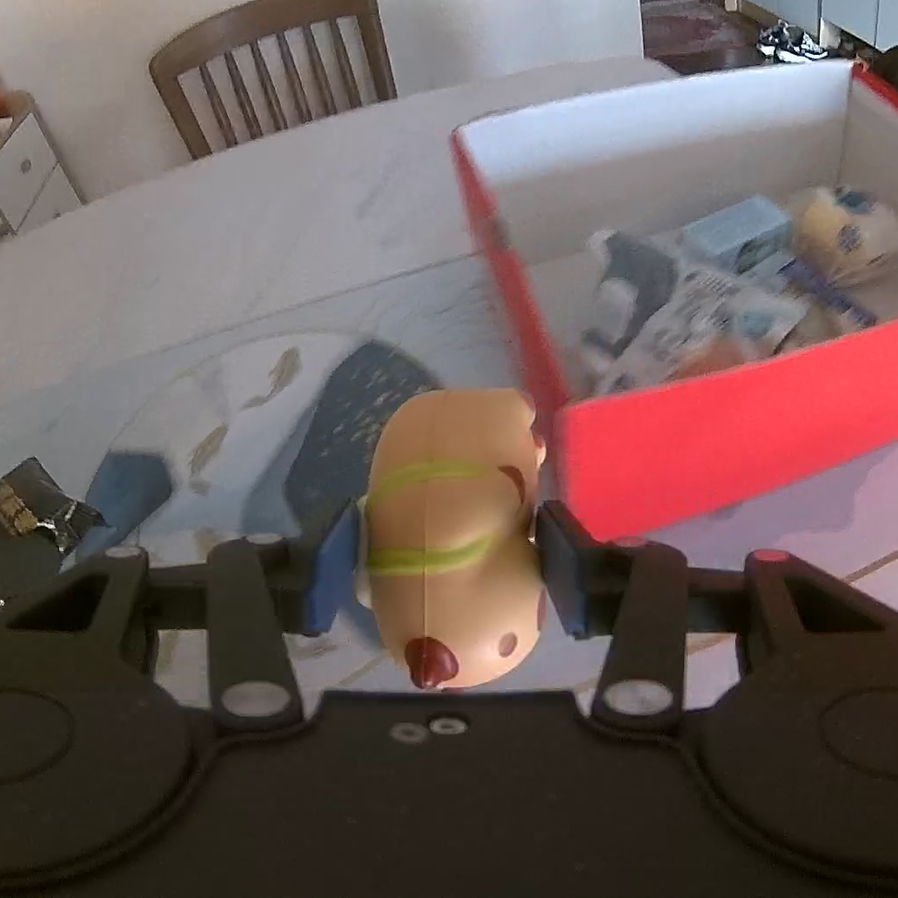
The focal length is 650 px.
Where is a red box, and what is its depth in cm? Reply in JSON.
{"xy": [649, 157], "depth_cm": 37.4}
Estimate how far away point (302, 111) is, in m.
1.22
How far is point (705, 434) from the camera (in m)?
0.23
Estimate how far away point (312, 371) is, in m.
0.40
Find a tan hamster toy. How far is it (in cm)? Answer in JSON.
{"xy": [456, 593], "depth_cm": 12.5}
